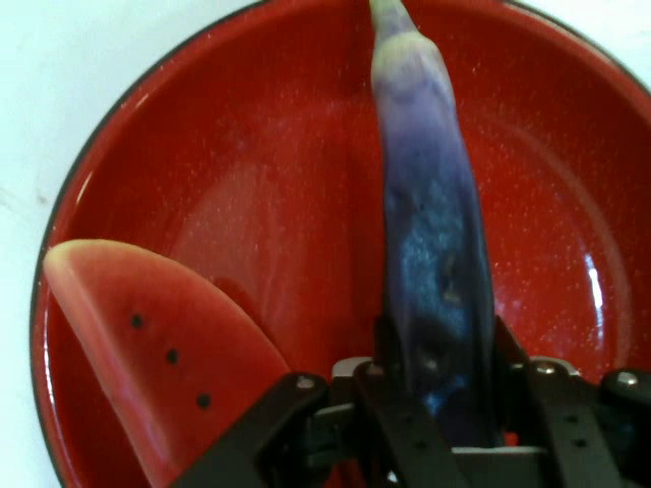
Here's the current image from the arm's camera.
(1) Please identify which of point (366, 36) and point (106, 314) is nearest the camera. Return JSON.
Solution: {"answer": "point (106, 314)"}
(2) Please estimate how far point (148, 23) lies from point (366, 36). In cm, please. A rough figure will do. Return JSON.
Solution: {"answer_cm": 10}
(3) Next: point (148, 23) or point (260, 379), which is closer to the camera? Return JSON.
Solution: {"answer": "point (260, 379)"}
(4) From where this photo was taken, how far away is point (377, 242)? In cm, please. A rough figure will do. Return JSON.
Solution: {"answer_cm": 25}
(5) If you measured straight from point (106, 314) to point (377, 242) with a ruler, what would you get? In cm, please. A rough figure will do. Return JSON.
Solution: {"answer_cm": 11}
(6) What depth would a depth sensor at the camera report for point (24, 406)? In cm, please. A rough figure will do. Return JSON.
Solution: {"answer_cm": 25}
